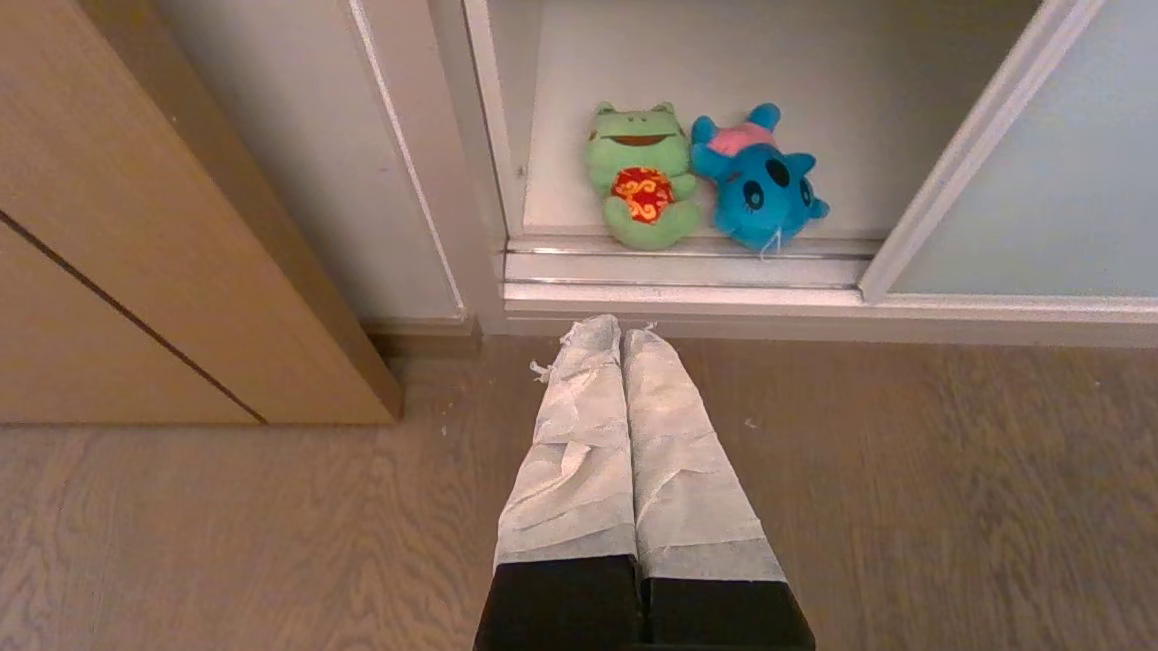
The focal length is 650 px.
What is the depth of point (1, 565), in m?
0.749
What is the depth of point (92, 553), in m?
0.742
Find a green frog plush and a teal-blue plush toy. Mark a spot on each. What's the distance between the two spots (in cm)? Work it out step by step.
Green frog plush: pixel (638, 146), depth ~ 73.6 cm
Teal-blue plush toy: pixel (767, 201), depth ~ 69.0 cm
Offset in the image plane ~ 15.1 cm
Depth offset = 73.6 - 69.0 = 4.6 cm
Total distance = sqrt(offset in the image plane**2 + depth offset**2) = sqrt(15.1**2 + 4.6**2) = 15.8 cm
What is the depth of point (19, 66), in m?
0.305
